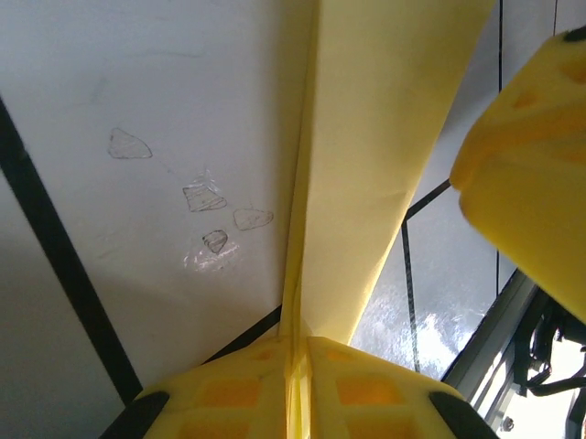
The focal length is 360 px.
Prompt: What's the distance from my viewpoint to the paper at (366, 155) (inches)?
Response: Its depth is about 4.1 inches.

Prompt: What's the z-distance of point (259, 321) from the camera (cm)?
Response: The depth is 8.9 centimeters.

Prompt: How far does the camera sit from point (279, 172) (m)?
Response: I'd say 0.087 meters.

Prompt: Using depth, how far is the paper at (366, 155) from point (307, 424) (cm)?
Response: approx 7.3 centimeters

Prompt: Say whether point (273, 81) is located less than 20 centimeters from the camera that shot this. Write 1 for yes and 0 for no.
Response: 1

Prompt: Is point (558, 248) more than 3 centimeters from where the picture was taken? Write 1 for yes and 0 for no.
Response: 1

